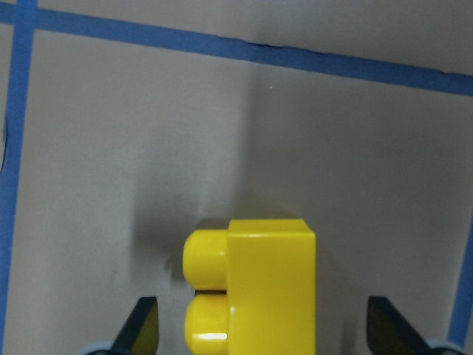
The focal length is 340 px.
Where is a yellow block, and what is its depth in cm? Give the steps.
Location: (260, 260)
Opposite edges: (194, 287), (315, 287)
Size in the image = 315 - 194 = 121 px
Real size ≈ 5.5 cm
Depth = focal length · real size / size in the image = 340 · 5.5 / 121 = 15.5 cm
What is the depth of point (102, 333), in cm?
18.0
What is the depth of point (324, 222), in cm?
17.5
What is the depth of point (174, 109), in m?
0.170
